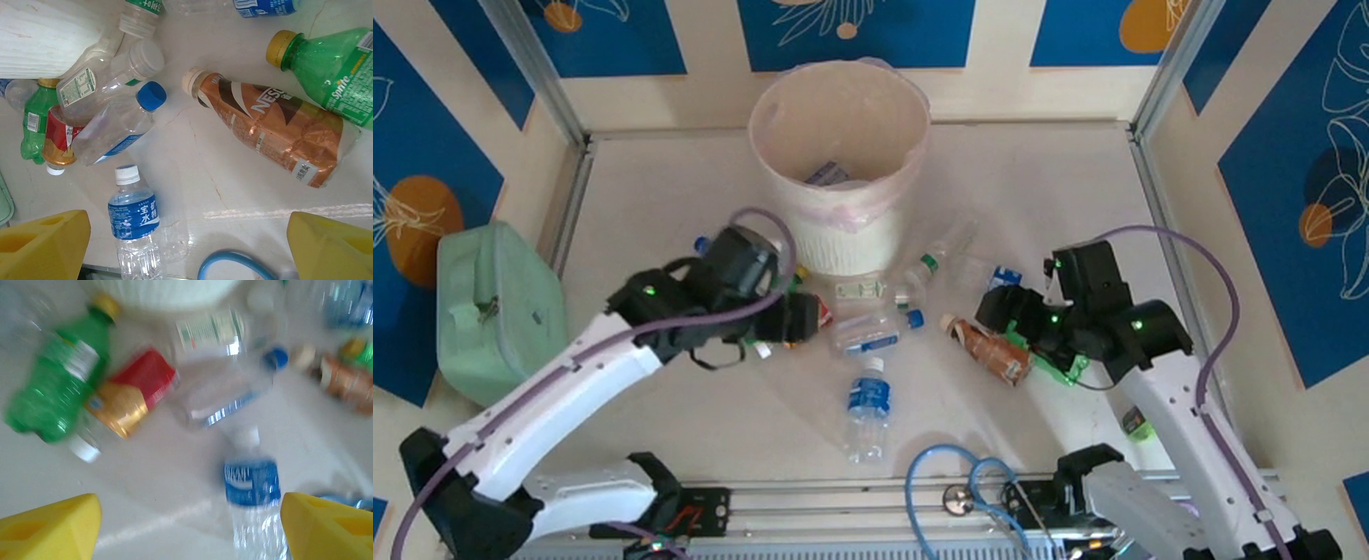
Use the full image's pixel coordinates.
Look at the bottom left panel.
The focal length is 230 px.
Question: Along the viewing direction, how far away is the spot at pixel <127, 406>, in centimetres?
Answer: That's 22.2 cm.

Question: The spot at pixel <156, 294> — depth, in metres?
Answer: Depth: 0.212 m.

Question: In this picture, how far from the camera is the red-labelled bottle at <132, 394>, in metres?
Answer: I'd estimate 0.222 m.

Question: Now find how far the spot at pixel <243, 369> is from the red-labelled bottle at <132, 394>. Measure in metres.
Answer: roughly 0.133 m

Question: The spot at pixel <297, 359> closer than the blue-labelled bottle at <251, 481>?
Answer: no

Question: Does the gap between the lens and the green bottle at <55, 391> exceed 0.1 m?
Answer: yes

